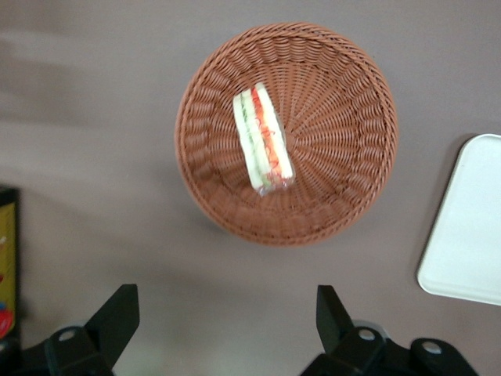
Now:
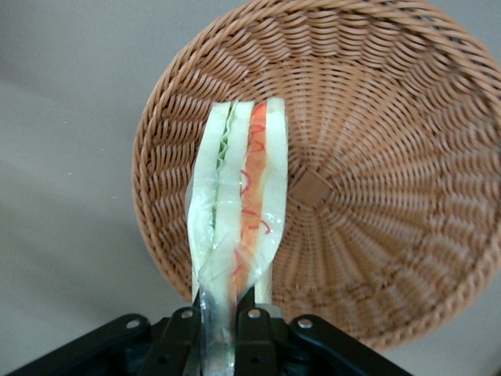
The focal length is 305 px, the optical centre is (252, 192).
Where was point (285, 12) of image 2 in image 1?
[243, 43]
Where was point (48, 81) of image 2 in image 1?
[103, 118]
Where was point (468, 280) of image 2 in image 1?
[382, 164]
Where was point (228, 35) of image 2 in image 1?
[216, 63]
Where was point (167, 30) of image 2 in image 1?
[174, 68]
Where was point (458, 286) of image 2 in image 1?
[379, 170]
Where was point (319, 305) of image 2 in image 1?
[309, 214]
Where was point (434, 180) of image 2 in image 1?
[353, 117]
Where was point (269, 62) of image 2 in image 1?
[240, 72]
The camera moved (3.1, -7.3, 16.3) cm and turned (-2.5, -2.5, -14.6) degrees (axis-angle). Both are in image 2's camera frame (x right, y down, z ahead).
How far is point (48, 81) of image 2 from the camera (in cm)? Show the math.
Match in image 1: (103, 118)
Lens distortion: small
Corrected for the turn = (103, 118) rotated by (2.5, 2.5, 14.6) degrees = (142, 72)
Shift in x = 142 - 48 = 94 px
Pixels from centre = 142 - 252 = -110 px
Depth = (focal length * move right - pixels from centre * move ahead) / shift = (305 * 3.1 - (-110) * 16.3) / 94 = (945.5 - (-1793)) / 94 = 2738.5 / 94 = 29.1 cm
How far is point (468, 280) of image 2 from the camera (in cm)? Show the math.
Match in image 1: (382, 164)
Lens distortion: small
Corrected for the turn = (382, 164) rotated by (2.5, 2.5, 14.6) degrees = (403, 186)
Shift in y = 186 - 280 = -94 px
Pixels from centre = 186 - 192 = -6 px
Depth = (focal length * move down - pixels from centre * move ahead) / shift = (305 * (-7.3) - (-6) * 16.3) / (-94) = (-2226.5 - (-97.8)) / (-94) = -2128.7 / (-94) = 22.6 cm
